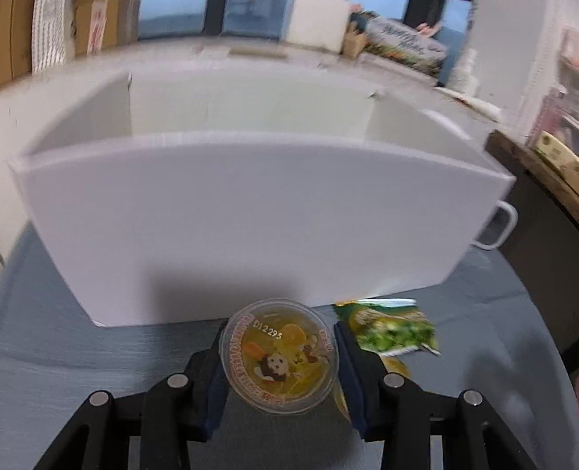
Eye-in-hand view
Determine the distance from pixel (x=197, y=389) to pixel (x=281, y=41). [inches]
34.0
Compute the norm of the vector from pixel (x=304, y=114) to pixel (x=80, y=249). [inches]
10.3
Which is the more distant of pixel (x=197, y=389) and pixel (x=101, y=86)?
pixel (x=101, y=86)
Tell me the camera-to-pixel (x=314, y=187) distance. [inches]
4.3
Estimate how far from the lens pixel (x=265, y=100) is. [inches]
10.5
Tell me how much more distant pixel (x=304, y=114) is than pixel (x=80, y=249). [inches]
7.5
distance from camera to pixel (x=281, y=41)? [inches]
26.3
